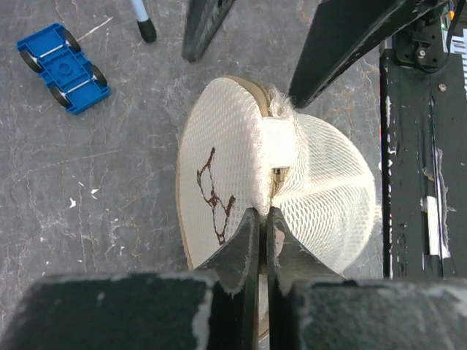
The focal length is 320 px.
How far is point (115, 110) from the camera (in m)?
0.381
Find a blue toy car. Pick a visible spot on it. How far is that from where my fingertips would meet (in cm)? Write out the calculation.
Where the fingertips would meet: pixel (264, 215), depth ~ 14.9 cm
Blue toy car: pixel (49, 49), depth ~ 35.9 cm
Forward = object depth - fingertip depth = 35.9 - 14.9 = 21.0 cm
Right of the fingertips ~ -24.9 cm
Down from the fingertips ~ -16.4 cm
Distance = sqrt(forward**2 + right**2 + down**2) = sqrt(21.0**2 + (-24.9)**2 + (-16.4)**2) = 36.5 cm
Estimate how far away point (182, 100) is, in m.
0.392
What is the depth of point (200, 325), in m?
0.032
